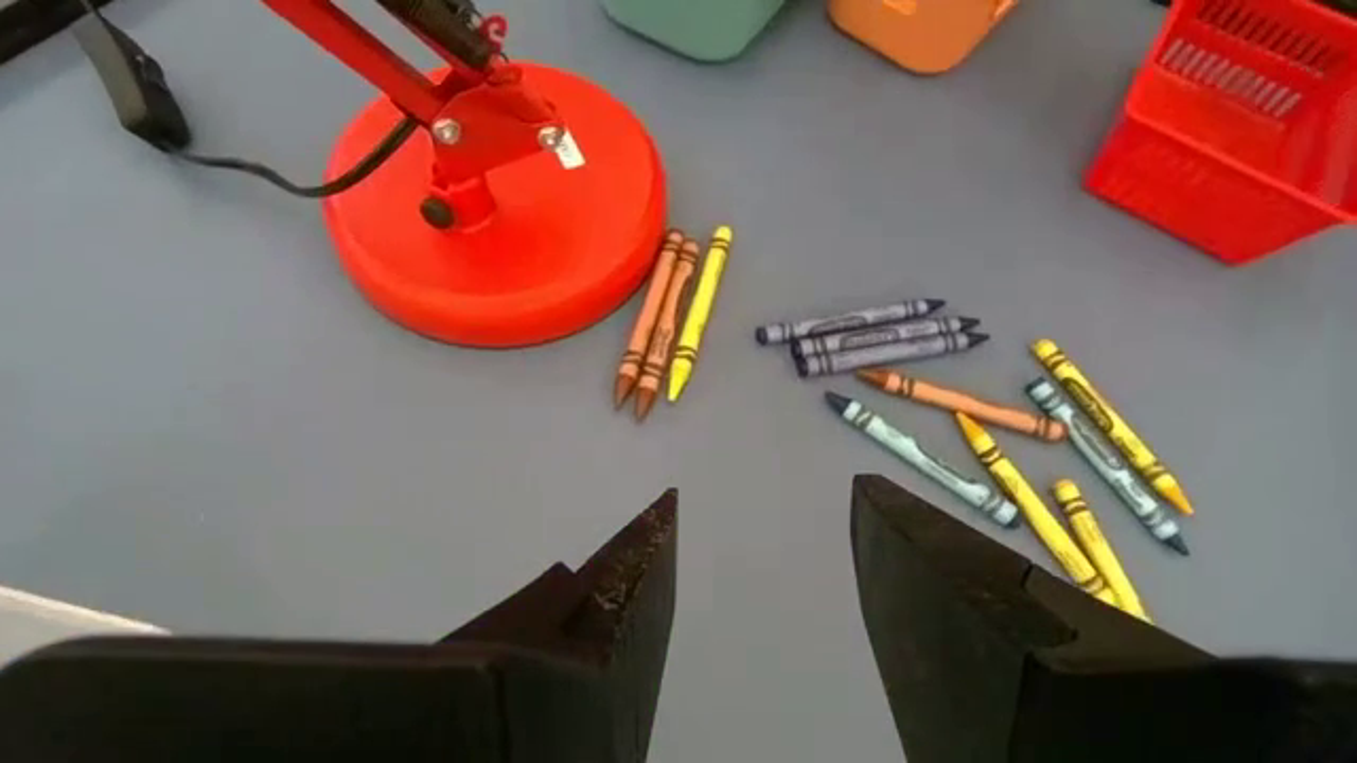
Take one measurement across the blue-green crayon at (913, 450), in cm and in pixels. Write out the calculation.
True size ≈ 9.1 cm
Opposite edges: (826, 392), (1018, 521)
Size in the image = √((1018 - 826)² + (521 - 392)²) = 231 px
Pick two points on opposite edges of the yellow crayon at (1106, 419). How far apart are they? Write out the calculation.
True size ≈ 9.3 cm
Opposite edges: (1038, 342), (1192, 514)
Size in the image = √((1192 - 1038)² + (514 - 342)²) = 231 px
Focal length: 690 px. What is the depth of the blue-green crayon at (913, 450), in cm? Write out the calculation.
Distance = focal length · true size / size in the image = 690 · 9.1 / 231 = 27.2 cm
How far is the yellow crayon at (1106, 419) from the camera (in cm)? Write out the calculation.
Distance = focal length · true size / size in the image = 690 · 9.3 / 231 = 27.8 cm
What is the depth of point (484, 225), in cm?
28.1
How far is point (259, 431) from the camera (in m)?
0.260
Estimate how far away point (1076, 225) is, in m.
0.354
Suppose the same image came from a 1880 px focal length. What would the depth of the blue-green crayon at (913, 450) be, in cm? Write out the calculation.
Distance = focal length · true size / size in the image = 1880 · 9.1 / 231 = 74.1 cm
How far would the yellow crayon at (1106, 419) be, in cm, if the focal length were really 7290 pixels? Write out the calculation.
Distance = focal length · true size / size in the image = 7290 · 9.3 / 231 = 293.5 cm
